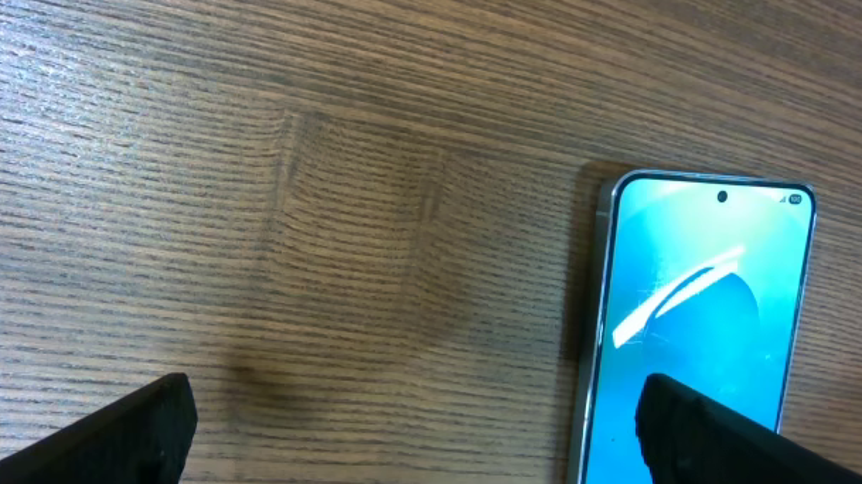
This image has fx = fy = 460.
The gripper's vertical error to the phone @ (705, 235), expressed in its own frame, is 1.5 centimetres up.
The lateral correction needed for the phone is to the right.
The fingertips would draw even with the phone after a forward move of 4.8 centimetres.
